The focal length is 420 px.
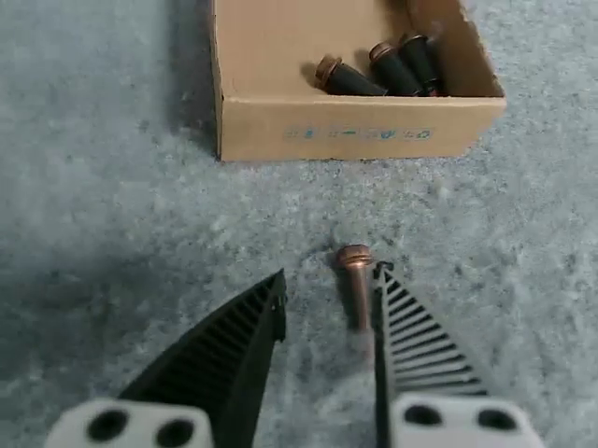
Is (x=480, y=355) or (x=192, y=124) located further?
(x=192, y=124)

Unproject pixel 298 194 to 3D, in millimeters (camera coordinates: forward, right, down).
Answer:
(244, -1, -17)

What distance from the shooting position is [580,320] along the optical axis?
0.787 feet

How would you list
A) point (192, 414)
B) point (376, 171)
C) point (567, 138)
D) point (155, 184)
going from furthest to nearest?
point (567, 138) → point (376, 171) → point (155, 184) → point (192, 414)

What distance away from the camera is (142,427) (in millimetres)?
72

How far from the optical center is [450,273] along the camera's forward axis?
9.38 inches

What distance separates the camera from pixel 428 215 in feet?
0.834

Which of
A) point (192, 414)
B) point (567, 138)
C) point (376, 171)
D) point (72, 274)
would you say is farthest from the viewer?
point (567, 138)

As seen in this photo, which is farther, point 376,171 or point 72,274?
point 376,171

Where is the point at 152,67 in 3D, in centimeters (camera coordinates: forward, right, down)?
(27.0, -9.4, -9.9)

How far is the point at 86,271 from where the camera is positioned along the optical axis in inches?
7.95

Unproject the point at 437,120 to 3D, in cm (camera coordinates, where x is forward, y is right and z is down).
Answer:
(22.8, 7.4, -5.5)

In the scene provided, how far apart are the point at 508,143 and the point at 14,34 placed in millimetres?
333

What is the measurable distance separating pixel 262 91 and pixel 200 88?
0.128 feet

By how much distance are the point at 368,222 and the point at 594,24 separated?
0.334 m

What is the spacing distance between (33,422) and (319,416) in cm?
11.8

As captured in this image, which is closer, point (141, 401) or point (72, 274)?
point (141, 401)

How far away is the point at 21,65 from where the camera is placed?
0.253 meters

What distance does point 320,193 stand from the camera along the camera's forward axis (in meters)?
0.247

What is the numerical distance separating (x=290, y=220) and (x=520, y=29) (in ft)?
0.938

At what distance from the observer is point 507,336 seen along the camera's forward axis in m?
0.227

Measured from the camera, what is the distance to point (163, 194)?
0.228 m

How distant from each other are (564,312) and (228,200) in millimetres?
200
